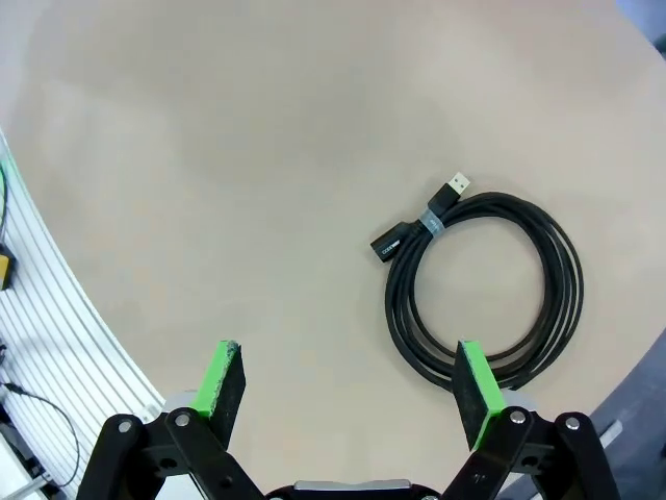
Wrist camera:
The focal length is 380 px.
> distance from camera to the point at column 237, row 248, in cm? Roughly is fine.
about 30 centimeters
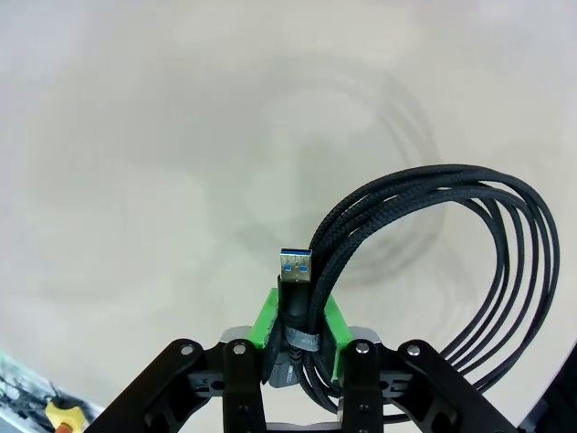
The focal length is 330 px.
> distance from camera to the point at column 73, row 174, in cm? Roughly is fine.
about 23 centimeters
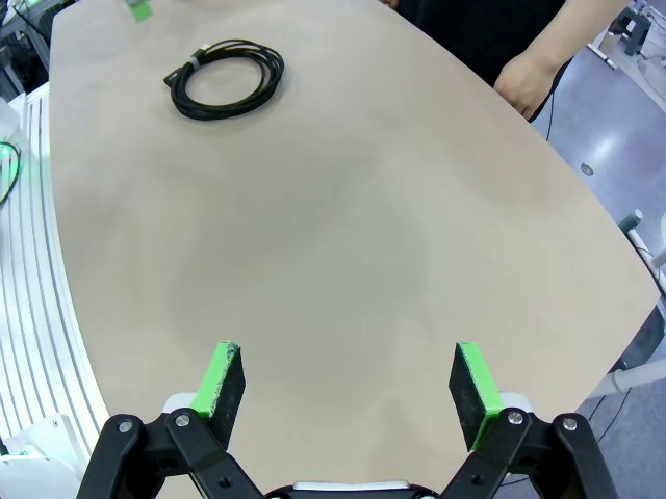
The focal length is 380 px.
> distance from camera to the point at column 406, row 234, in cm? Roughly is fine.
about 37 centimeters
